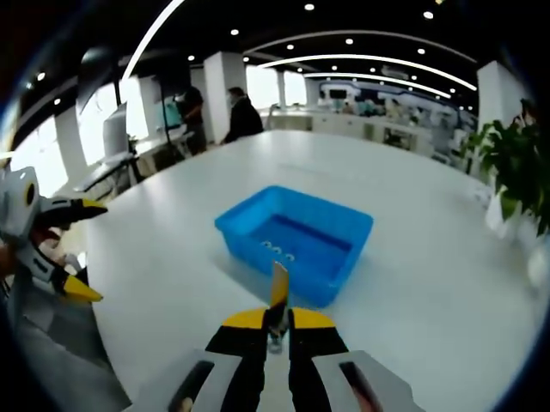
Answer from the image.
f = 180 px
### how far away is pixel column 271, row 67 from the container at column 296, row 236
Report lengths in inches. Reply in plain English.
Estimated: 232.1 in.

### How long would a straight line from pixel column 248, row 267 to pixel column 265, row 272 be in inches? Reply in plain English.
Just about 1.1 in.

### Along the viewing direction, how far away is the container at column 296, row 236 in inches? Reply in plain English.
Estimated at 10.4 in.

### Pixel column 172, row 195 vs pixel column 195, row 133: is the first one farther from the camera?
No

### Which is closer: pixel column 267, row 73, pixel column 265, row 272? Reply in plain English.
Pixel column 265, row 272.

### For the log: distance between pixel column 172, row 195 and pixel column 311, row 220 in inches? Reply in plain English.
Roughly 14.6 in in a straight line.

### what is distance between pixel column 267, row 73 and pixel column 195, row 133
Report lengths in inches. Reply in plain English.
I'd say 149.8 in.

